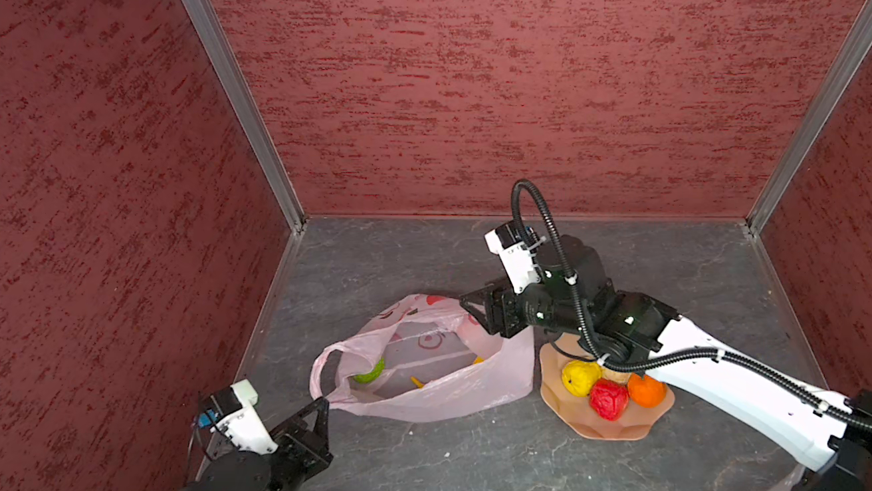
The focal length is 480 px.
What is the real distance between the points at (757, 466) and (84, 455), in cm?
104.0
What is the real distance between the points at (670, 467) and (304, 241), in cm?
96.3
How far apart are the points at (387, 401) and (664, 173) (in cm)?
83.0
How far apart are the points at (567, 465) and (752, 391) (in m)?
0.476
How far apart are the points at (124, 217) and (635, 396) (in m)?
0.866
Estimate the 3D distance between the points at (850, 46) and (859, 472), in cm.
84.5
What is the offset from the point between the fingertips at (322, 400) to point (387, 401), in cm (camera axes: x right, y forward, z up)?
6.7, 7.5, -2.3
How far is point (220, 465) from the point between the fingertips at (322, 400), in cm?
20.0
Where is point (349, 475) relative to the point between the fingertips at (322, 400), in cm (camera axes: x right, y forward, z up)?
-2.9, 20.2, -18.8
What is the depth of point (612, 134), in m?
1.075
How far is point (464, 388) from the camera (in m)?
0.768
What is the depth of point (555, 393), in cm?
90.8
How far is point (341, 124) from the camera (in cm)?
105.7
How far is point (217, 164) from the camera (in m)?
0.941
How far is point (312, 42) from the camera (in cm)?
91.6
